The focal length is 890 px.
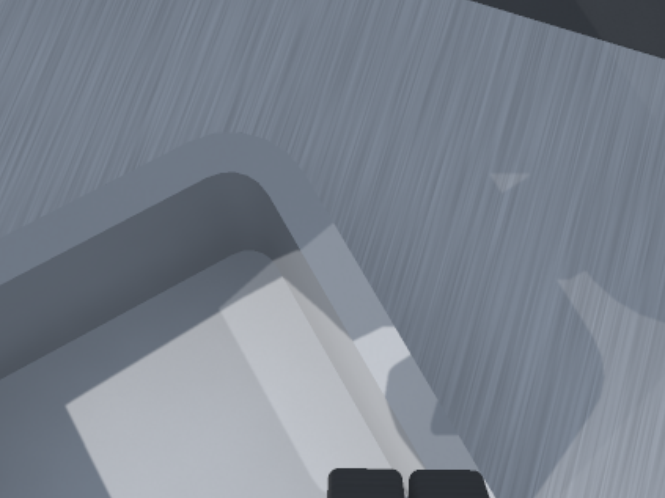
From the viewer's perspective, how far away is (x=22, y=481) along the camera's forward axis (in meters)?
0.21

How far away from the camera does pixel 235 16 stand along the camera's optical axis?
243mm

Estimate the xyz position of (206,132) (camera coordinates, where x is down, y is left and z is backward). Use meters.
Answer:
(-0.031, 0.033, -0.235)

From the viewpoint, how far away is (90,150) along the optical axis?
233 millimetres

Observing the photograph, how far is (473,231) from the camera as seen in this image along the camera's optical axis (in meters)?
0.23

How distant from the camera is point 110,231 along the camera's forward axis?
0.16m

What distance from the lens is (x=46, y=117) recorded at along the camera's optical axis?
23.5cm

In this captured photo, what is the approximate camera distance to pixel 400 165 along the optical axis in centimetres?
23.5

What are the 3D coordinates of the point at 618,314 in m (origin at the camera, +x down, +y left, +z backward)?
(0.017, -0.074, -0.228)

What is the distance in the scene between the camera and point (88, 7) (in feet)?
0.80

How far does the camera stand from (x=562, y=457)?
219 mm

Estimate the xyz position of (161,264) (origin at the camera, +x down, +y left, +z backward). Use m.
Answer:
(0.003, 0.038, -0.199)
